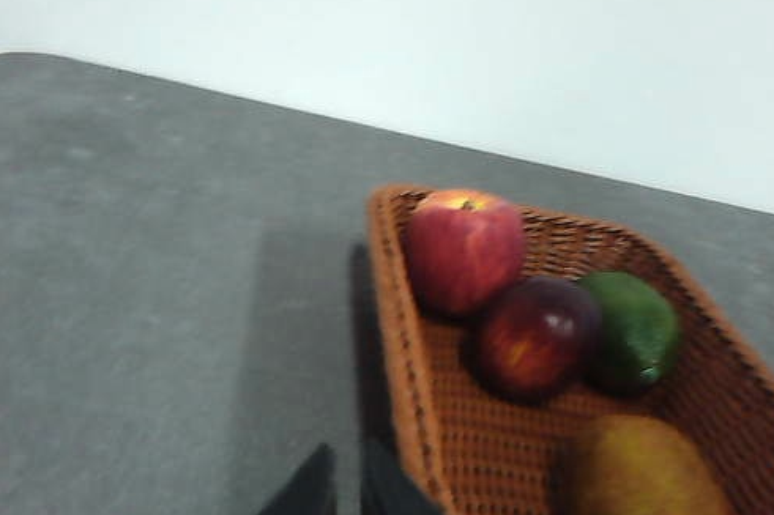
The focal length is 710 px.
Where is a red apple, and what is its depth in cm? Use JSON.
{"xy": [465, 243], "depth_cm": 38.1}
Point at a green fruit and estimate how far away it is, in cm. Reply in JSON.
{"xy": [640, 337], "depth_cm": 36.3}
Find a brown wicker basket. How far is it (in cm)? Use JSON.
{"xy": [480, 452], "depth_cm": 32.8}
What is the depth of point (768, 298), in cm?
59.1
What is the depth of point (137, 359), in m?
0.34
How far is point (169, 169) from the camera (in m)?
0.53
